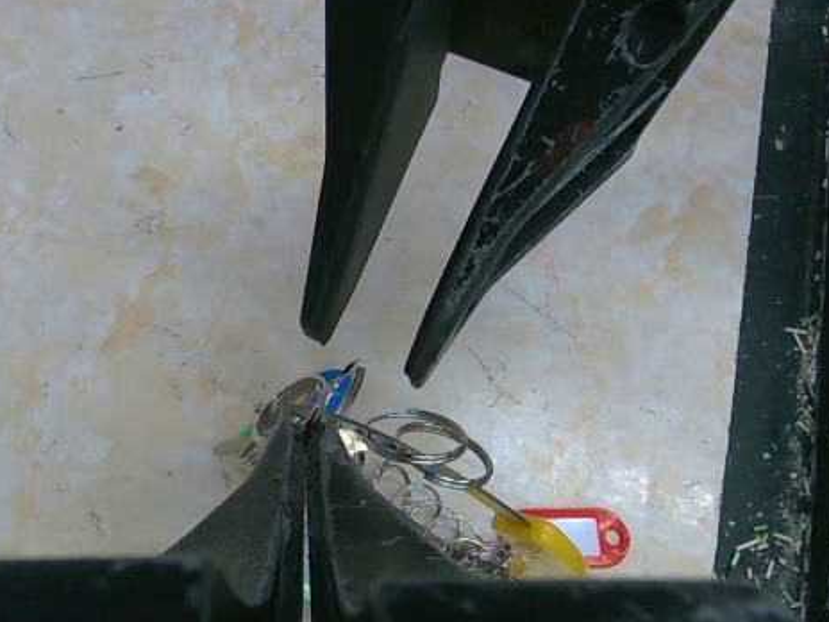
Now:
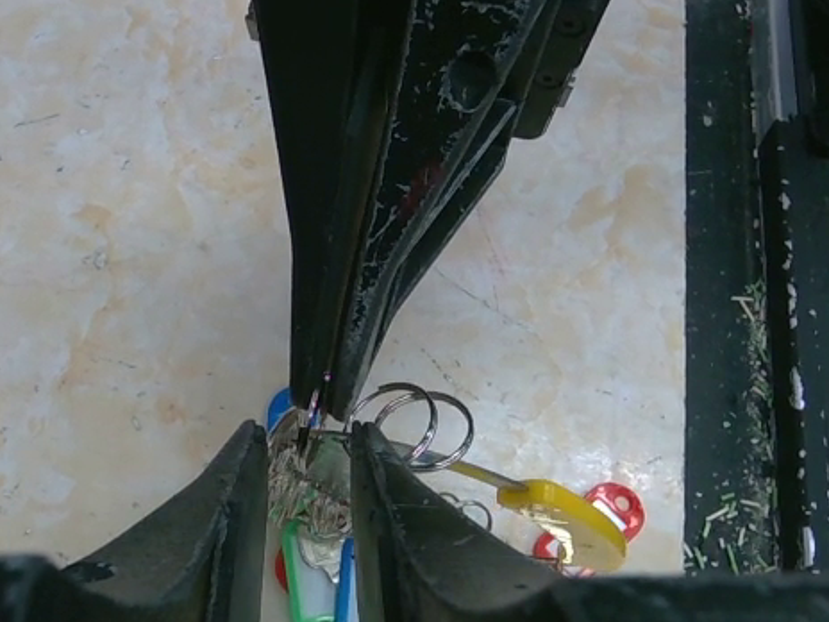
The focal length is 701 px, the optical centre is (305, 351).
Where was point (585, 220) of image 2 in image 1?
[645, 235]
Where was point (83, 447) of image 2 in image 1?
[122, 411]
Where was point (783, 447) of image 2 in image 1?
[823, 485]
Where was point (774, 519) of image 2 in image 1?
[805, 555]
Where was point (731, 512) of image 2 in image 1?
[762, 543]
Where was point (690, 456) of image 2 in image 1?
[726, 484]
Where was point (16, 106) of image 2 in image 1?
[80, 59]
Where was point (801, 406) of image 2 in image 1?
out of view
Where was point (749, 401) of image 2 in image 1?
[792, 435]
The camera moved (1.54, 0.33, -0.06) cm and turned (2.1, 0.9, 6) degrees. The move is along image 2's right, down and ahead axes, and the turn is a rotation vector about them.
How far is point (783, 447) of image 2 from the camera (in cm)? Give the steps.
Match in image 1: (823, 485)
Lens distortion: small
Corrected for the turn = (823, 485) rotated by (-2.1, -0.9, -6) degrees = (822, 456)
Shift in x = 822 − 783 = 39 px
Pixels from centre = 822 − 305 = 517 px
Depth = (focal length × move right − pixels from centre × move ahead) / shift = (701 × 1.54 − 517 × (-0.06)) / 39 = (1079.54 − (-31.02)) / 39 = 1110.56 / 39 = 28.5 cm
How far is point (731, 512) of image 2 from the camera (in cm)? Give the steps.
Match in image 1: (762, 543)
Lens distortion: small
Corrected for the turn = (762, 543) rotated by (-2.1, -0.9, -6) degrees = (770, 520)
Shift in x = 770 − 731 = 39 px
Pixels from centre = 770 − 305 = 465 px
Depth = (focal length × move right − pixels from centre × move ahead) / shift = (701 × 1.54 − 465 × (-0.06)) / 39 = (1079.54 − (-27.9)) / 39 = 1107.44 / 39 = 28.4 cm
